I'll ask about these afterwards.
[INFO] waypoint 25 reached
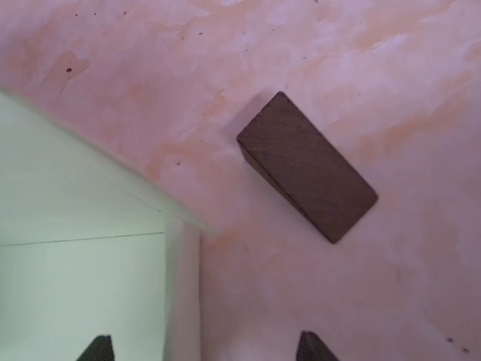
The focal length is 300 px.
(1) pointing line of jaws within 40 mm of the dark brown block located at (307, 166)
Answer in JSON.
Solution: {"estimate": false}
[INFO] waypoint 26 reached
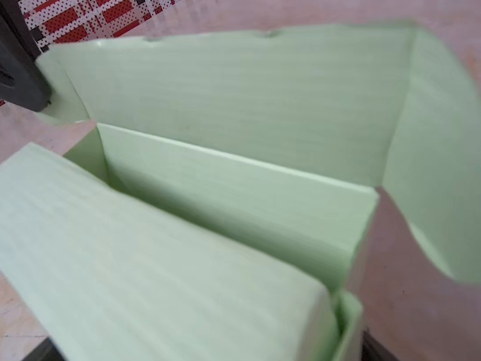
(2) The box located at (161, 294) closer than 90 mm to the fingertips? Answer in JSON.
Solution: {"estimate": true}
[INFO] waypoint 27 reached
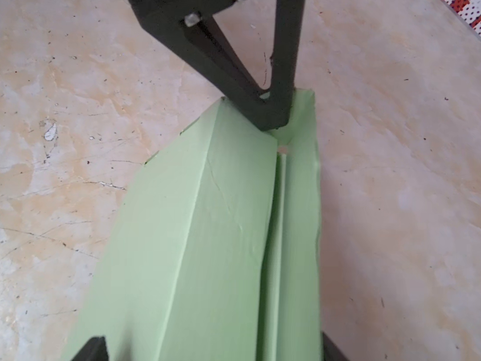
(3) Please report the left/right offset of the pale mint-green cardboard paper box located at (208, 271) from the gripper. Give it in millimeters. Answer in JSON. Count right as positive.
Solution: {"right_mm": 3}
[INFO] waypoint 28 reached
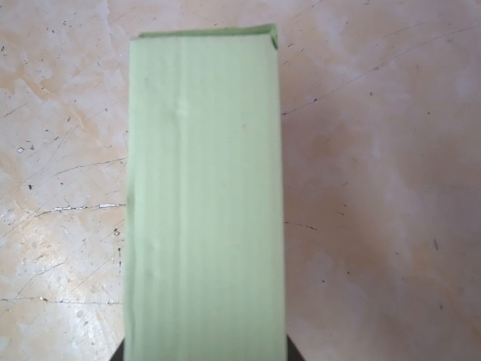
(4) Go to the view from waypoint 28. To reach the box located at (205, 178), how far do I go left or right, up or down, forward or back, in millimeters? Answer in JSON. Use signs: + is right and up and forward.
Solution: {"right_mm": 2, "up_mm": 54, "forward_mm": 9}
